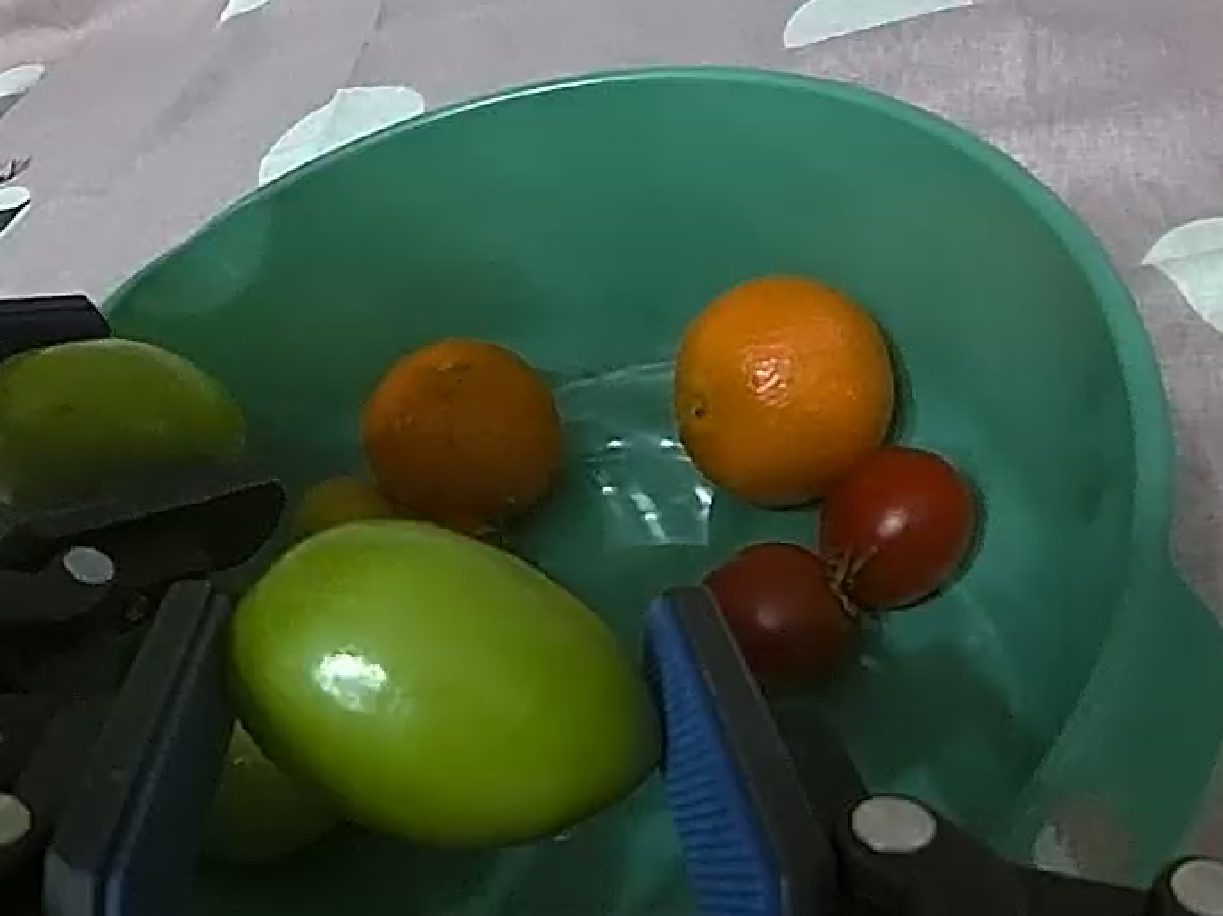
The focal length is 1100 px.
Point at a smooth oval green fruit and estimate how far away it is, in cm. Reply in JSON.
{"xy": [409, 666], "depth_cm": 10.0}
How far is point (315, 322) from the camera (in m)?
0.254
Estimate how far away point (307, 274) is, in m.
0.250
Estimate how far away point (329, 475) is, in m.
0.259
